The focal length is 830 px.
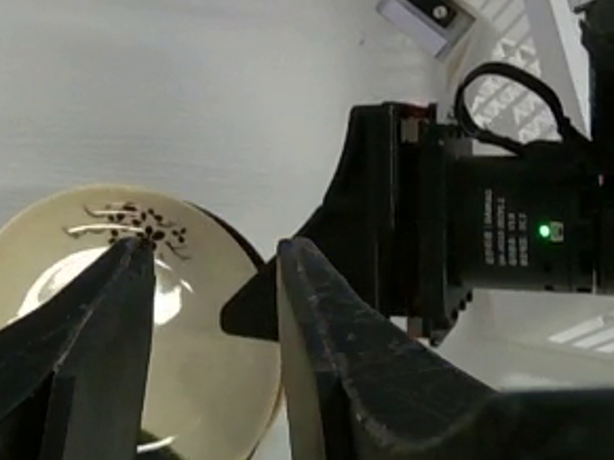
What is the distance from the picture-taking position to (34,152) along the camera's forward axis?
45.3 cm

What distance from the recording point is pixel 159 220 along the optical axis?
1.363 feet

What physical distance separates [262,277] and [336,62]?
289 millimetres

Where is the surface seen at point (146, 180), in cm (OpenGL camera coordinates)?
(-9.5, 3.0, -48.1)

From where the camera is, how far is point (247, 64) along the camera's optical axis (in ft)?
1.847

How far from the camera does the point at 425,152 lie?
31.5 cm

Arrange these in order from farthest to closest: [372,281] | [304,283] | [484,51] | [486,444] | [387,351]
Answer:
[484,51], [372,281], [304,283], [387,351], [486,444]

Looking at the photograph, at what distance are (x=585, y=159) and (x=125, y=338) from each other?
0.773ft

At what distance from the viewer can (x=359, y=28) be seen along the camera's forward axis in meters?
0.637

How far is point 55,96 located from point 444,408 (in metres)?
0.442

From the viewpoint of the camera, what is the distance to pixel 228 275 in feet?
1.362

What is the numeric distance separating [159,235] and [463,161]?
0.164 m

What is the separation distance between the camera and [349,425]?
6.7 cm

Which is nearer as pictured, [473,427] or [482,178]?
[473,427]

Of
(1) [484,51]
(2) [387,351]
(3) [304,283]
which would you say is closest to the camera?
(2) [387,351]

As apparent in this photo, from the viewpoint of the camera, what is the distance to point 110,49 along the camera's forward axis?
511 mm

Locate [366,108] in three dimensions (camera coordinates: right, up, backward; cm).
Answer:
(2.3, 4.7, -32.1)

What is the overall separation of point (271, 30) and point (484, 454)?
0.576 metres

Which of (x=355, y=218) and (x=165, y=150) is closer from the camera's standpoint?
(x=355, y=218)

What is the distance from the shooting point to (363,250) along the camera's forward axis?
1.060 feet

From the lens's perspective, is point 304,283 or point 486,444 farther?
point 304,283

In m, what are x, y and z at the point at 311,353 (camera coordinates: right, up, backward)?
(0.000, -0.013, -0.092)

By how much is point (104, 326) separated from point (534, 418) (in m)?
0.073
